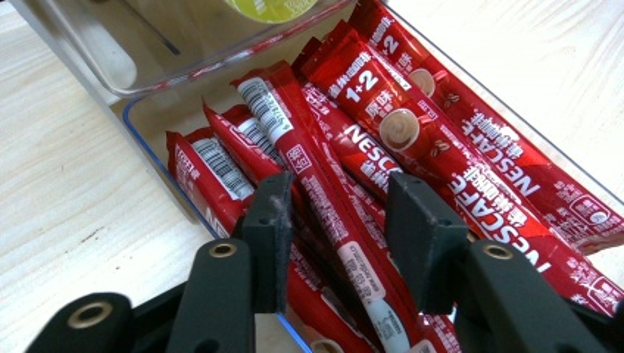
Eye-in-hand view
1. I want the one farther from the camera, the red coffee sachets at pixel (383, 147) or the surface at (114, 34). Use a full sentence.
Seen from the camera, of the red coffee sachets at pixel (383, 147) and the surface at (114, 34) the further one is the red coffee sachets at pixel (383, 147).
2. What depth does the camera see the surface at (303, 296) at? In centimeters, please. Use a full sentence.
From the viewpoint of this photo, the surface at (303, 296) is 8.1 cm away.
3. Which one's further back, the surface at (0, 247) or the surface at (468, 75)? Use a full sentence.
Of the surface at (0, 247) and the surface at (468, 75), the one with the larger depth is the surface at (0, 247).
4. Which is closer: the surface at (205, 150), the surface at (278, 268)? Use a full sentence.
Of the surface at (205, 150) and the surface at (278, 268), the camera is closer to the surface at (278, 268).
